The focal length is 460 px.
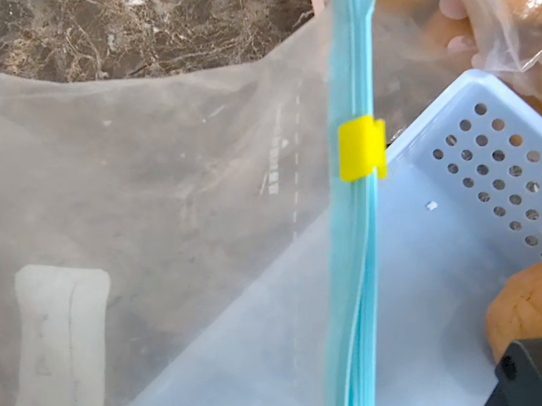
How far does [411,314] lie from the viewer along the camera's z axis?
12.61 inches

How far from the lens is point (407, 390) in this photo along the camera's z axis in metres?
0.293

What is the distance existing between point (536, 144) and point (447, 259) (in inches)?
3.52

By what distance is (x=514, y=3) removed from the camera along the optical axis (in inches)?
11.97

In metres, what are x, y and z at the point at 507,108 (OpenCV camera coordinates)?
(0.151, -0.054, 0.324)

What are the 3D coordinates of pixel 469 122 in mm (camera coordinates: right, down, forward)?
(137, -50, 346)

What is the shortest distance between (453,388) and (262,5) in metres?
0.329

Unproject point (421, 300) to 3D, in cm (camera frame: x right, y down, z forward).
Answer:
(10.4, 6.6, 32.8)

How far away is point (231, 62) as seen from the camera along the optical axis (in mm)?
388

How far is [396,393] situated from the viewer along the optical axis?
0.289m

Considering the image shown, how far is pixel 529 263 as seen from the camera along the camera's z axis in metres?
0.360

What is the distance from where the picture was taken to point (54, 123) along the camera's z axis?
0.314 metres

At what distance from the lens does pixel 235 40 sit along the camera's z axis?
402 millimetres

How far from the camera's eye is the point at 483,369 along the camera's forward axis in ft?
1.036
